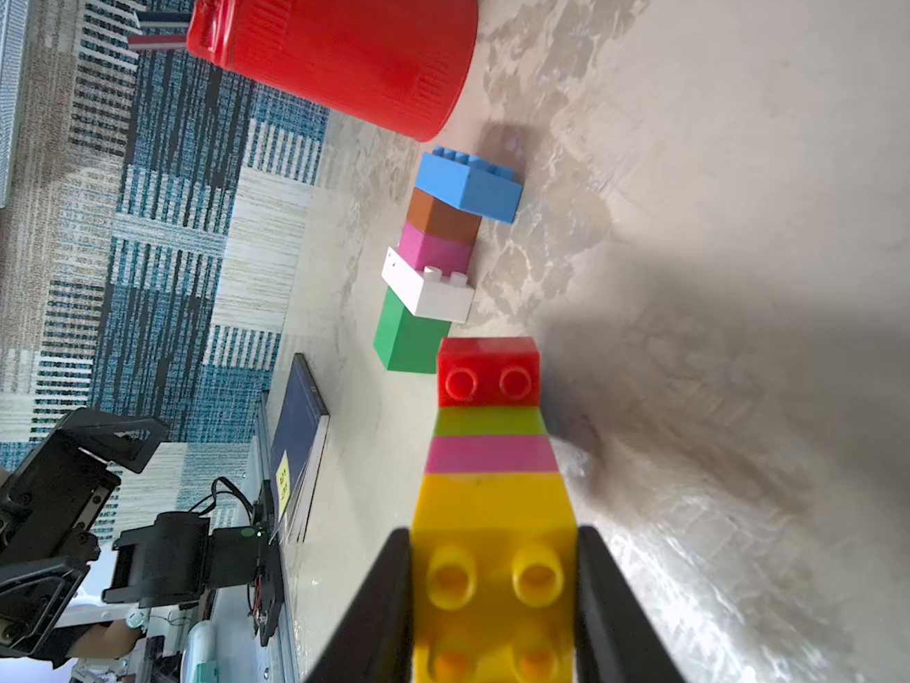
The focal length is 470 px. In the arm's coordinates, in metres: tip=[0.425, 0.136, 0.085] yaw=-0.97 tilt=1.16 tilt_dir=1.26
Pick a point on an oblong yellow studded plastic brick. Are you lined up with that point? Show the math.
Oblong yellow studded plastic brick: at (494, 574)
Where the gripper would land if lowered vertically: (700, 540)
Offset right in the image ≈ 0.010 m (measured in the arm's xy plane; from this camera angle, the point appears left of the landing spot)
Offset up in the image ≈ 0.000 m
Image right, in the arm's axes = (cos(yaw), sin(yaw)) = (cos(-0.97), sin(-0.97)) = (0.565, -0.825)
Image up, in the arm's axes = (-sin(yaw), cos(yaw)) = (0.825, 0.565)
Move = offset right · image right + offset up · image up = 0.010 · (0.565, -0.825) + 0.000 · (0.825, 0.565) = (0.006, -0.008) m
New position = tip + move = (0.425, 0.136) + (0.006, -0.008) = (0.431, 0.128) m
Length of the move = √(0.006² + (-0.008)²) = 0.010 m
Lined up (within 0.02 m)? 0.010 < 0.02, so yes
